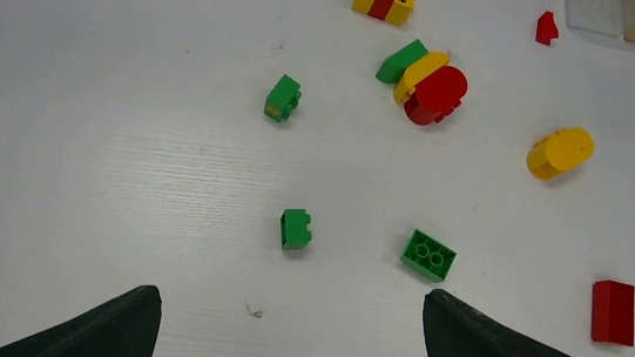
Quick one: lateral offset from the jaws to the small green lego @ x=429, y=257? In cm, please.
12.1 centimetres to the right
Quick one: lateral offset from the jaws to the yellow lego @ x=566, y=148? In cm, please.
27.6 centimetres to the right
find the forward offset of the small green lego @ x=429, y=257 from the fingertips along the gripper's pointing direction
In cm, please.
about 18.3 centimetres
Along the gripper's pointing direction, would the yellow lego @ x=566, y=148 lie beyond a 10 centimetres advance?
yes
